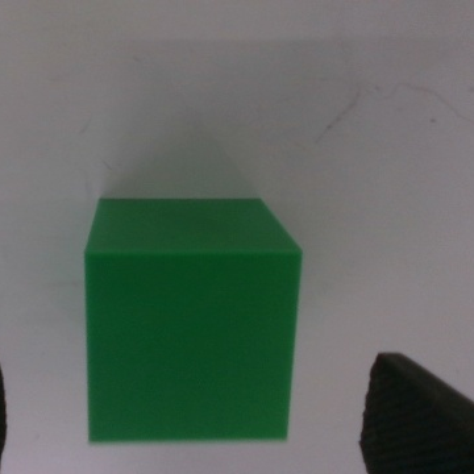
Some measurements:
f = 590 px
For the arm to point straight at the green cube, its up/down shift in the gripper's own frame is 6 mm up.
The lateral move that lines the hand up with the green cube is 2 mm right.
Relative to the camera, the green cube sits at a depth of 136 mm.
